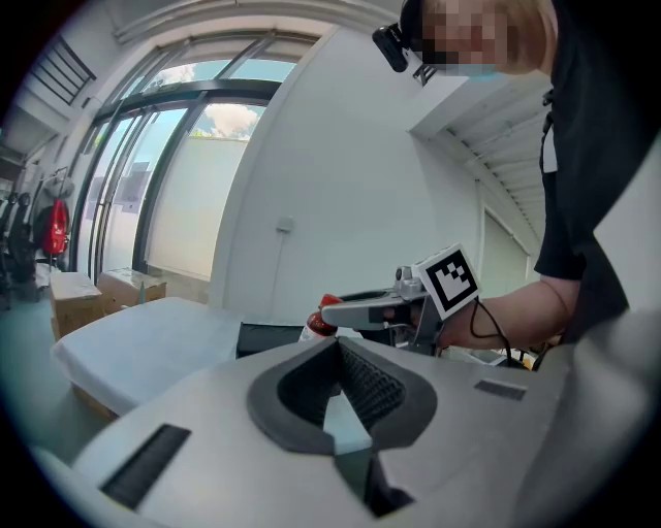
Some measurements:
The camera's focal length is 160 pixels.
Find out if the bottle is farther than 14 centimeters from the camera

Yep

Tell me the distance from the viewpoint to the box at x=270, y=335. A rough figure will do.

Roughly 43 centimeters

